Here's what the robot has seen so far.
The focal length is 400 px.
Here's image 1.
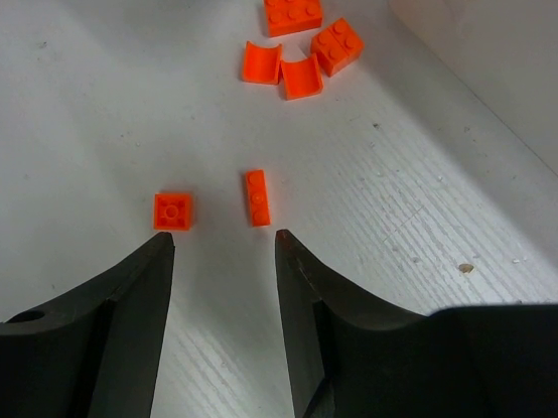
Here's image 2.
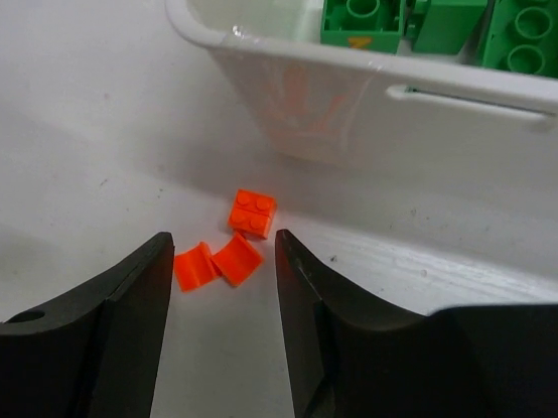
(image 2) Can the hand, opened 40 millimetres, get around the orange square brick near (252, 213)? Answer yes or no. Yes.
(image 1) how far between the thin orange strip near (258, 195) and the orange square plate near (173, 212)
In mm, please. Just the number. 39
